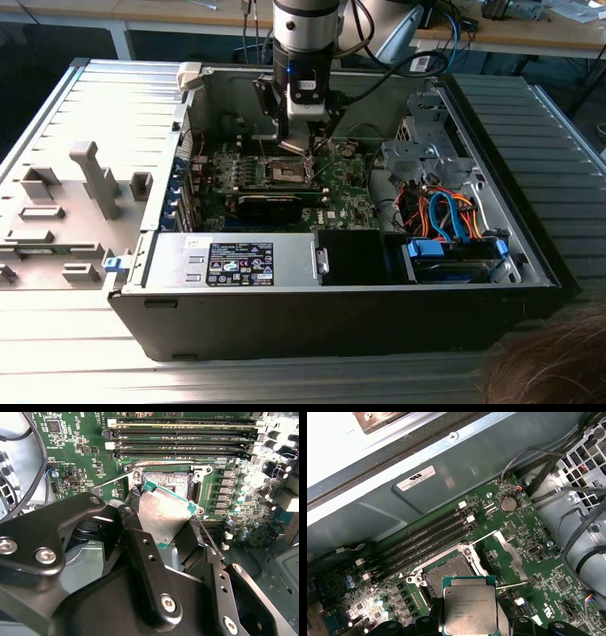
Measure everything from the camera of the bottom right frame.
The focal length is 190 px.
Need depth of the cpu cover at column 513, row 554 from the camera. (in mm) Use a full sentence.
The distance between the lens and the cpu cover at column 513, row 554 is 239 millimeters.
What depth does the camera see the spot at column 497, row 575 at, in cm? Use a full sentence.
The camera is separated from the spot at column 497, row 575 by 23.7 centimeters.
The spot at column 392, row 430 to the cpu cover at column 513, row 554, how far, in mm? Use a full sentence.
The vector from the spot at column 392, row 430 to the cpu cover at column 513, row 554 has a length of 258 millimeters.
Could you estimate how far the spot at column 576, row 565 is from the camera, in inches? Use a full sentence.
Looking through the camera, the spot at column 576, row 565 is about 9.6 inches away.
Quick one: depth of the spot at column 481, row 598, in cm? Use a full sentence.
From the viewpoint of this photo, the spot at column 481, row 598 is 14.5 centimeters away.
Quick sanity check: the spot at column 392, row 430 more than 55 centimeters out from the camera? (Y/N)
N
